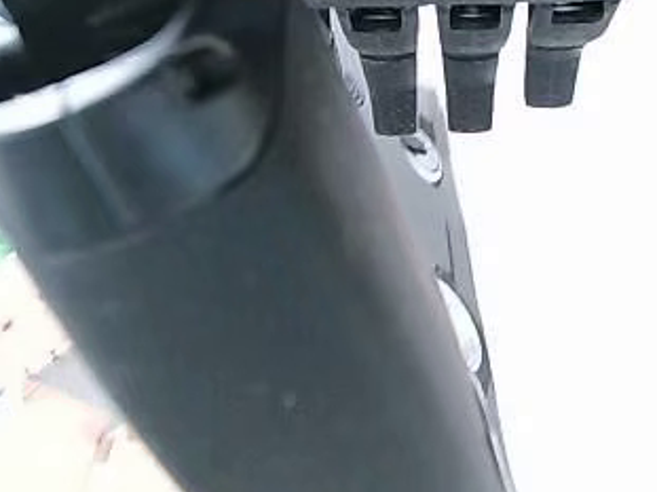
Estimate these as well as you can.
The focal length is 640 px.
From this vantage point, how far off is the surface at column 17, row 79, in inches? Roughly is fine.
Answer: That's 2 in.
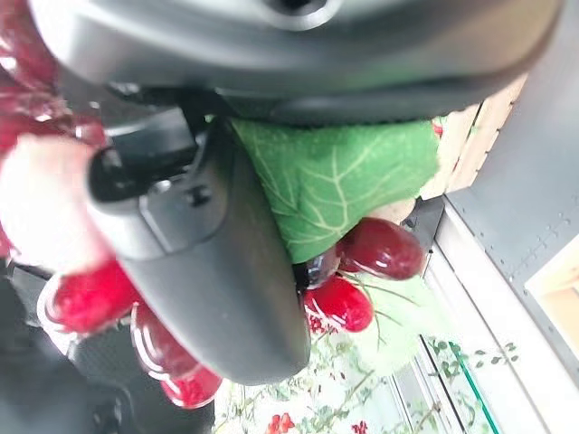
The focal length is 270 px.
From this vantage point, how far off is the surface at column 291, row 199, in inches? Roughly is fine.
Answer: That's 3 in.
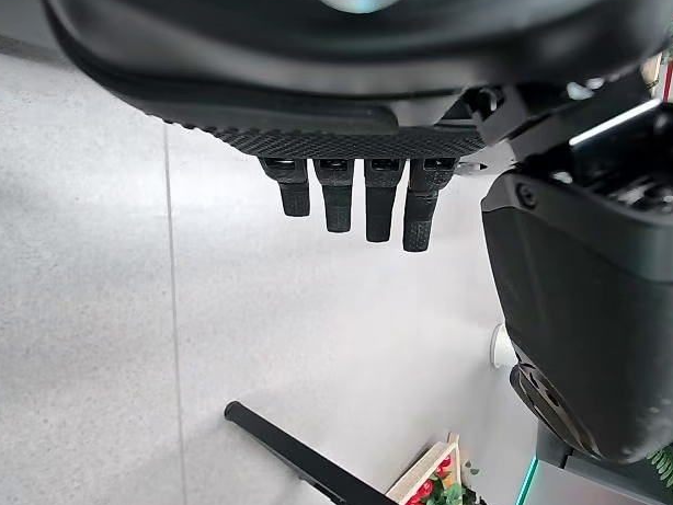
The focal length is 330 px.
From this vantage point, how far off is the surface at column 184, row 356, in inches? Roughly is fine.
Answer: That's 21 in.
